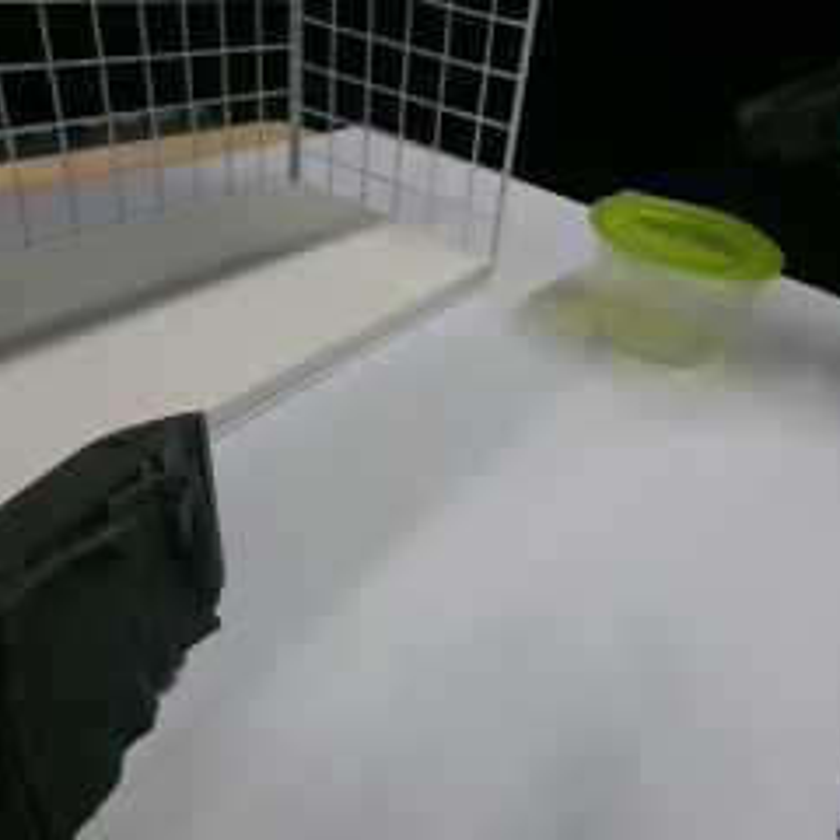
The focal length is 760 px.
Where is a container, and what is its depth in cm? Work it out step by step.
Pixel: (687, 260)
Endpoints: (591, 263), (752, 301)
Span in the image = sqrt((752 - 591)^2 + (301 - 263)^2) = 165 px
Real span: about 8.2 cm
Distance from the camera = focal length * real span / span in the image = 760 * 8.2 / 165 = 37.8 cm
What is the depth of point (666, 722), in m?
0.226
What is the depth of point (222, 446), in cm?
29.3
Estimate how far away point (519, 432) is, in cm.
33.5
